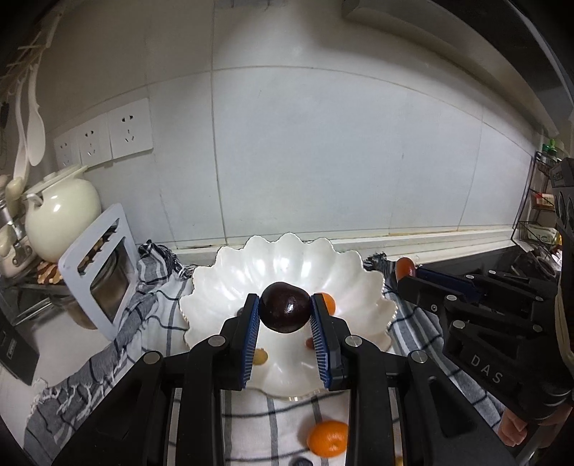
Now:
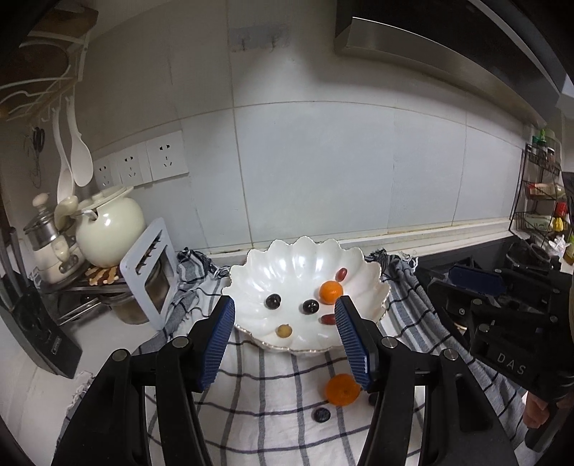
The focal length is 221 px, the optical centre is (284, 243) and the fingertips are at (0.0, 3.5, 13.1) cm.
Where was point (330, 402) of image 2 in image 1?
[313, 452]
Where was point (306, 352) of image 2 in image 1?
[285, 388]
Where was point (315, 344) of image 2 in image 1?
[296, 376]
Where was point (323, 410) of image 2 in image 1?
[304, 462]
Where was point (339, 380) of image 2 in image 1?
[326, 428]
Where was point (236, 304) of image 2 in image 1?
[195, 317]
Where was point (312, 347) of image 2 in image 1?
[292, 380]
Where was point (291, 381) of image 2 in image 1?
[265, 422]
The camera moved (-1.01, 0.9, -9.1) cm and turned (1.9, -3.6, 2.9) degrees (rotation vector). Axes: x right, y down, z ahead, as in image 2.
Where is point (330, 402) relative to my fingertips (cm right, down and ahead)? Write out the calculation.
Match in image 1: (313, 452)
Lens distortion: too large to triangulate
Depth ≈ 22.6 cm
Right of the camera ≈ 5.9 cm
Down from the camera ≈ 20.4 cm
From the fingertips = (right, down, depth) - fingertips = (5.9, 20.4, 22.6) - (0.0, 3.5, 13.1) = (5.9, 16.9, 9.5) cm
Would the fingertips close on that exact spot? no
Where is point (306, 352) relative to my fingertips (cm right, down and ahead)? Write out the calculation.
Match in image 1: (285, 388)
Lens distortion: too large to triangulate
Depth ≈ 24.5 cm
Right of the camera ≈ 2.6 cm
Down from the camera ≈ 13.3 cm
From the fingertips = (right, down, depth) - fingertips = (2.6, 13.3, 24.5) - (0.0, 3.5, 13.1) = (2.6, 9.8, 11.4) cm
Would the fingertips close on that exact spot? no
